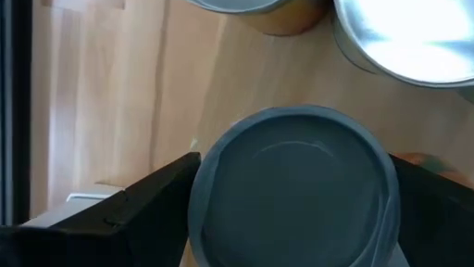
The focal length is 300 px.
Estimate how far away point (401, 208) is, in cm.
8.9
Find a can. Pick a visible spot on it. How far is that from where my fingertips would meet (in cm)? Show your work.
Where the fingertips would meet: pixel (289, 165), depth ≈ 11.0 cm
Can: pixel (294, 197), depth ≈ 9.9 cm
Forward = object depth − fingertip depth = 9.9 − 11.0 = -1.1 cm
Right of the fingertips ≈ 0.1 cm
Down from the fingertips ≈ 0.8 cm
Straight-line distance = √(forward² + right² + down²) = √((-1.1)² + 0.1² + 0.8²) = 1.4 cm
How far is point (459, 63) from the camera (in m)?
0.094
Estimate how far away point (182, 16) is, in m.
0.259
